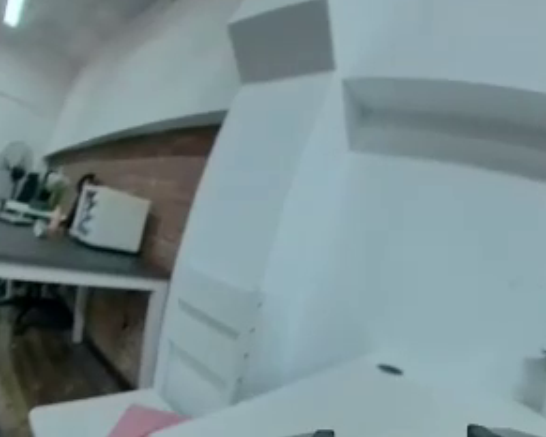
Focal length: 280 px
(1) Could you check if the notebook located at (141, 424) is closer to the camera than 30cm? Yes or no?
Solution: no
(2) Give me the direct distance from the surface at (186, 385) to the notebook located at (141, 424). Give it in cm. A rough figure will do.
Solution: 18cm
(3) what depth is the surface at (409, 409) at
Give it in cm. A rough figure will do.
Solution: 36cm
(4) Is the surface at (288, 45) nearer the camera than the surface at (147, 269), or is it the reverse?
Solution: the surface at (288, 45)
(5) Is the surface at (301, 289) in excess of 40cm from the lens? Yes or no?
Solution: yes
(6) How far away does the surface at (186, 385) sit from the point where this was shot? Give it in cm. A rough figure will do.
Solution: 80cm
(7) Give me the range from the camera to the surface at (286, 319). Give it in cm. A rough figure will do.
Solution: 79cm
